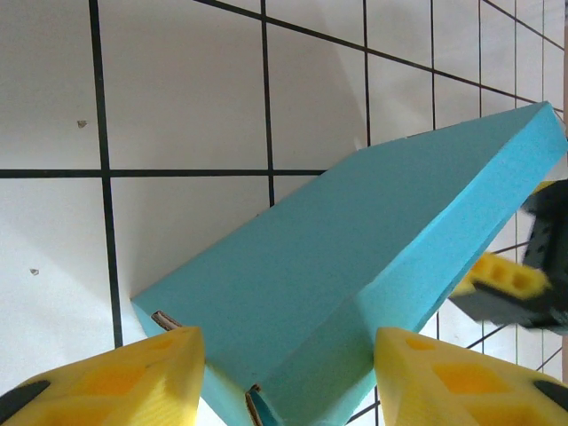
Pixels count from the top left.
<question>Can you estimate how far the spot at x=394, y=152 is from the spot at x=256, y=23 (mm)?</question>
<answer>120 mm</answer>
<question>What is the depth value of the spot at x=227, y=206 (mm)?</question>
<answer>214 mm</answer>
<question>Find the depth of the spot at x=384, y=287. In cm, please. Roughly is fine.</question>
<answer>10 cm</answer>
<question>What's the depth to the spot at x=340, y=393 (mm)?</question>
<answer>91 mm</answer>
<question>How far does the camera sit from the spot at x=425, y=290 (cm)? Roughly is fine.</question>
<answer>12 cm</answer>
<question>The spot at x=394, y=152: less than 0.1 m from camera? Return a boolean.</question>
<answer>false</answer>
